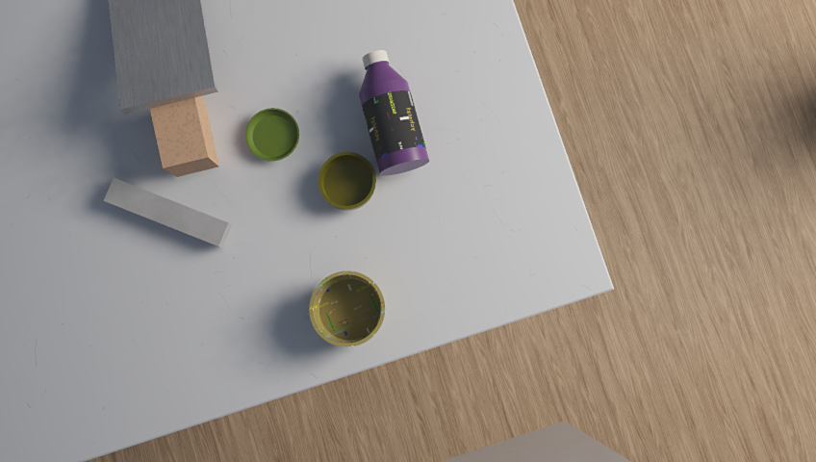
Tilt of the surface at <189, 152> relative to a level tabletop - 0 degrees
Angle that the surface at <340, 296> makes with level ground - 0 degrees
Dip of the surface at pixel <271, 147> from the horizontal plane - 0 degrees
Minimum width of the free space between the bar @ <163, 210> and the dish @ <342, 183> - 11.4 cm
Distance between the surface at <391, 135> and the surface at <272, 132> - 15.6 cm
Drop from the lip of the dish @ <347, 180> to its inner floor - 1.8 cm
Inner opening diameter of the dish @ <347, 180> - 6.1 cm
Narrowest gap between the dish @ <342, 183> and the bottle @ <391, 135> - 0.6 cm
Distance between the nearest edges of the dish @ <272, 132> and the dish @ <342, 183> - 4.2 cm
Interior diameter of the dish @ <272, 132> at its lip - 6.1 cm
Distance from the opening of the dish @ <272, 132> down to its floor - 0.8 cm
